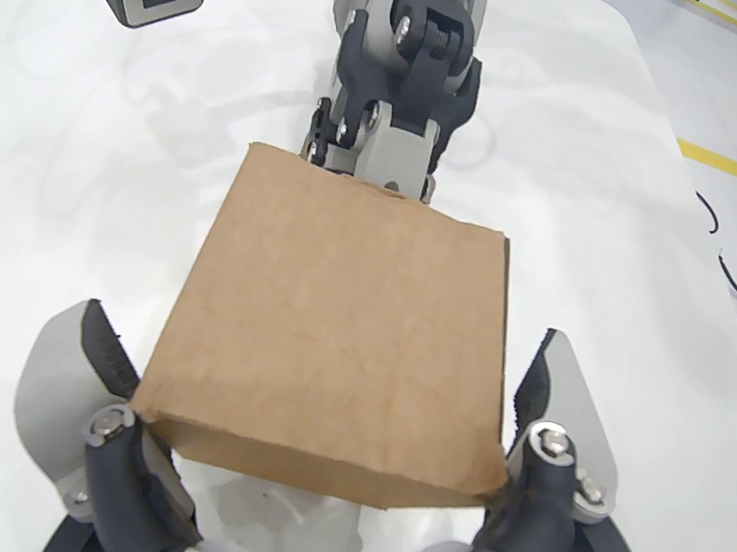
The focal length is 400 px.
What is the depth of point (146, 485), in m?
0.074
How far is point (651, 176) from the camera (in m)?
0.309
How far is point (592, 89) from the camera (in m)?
0.343
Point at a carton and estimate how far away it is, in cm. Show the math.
Pixel: (338, 336)
Endpoints: (184, 285), (502, 405)
Size in the image = sqrt((502 - 184)^2 + (405 - 285)^2) = 340 px
Actual size ≈ 8.0 cm
Depth = focal length * actual size / size in the image = 400 * 8.0 / 340 = 9.4 cm
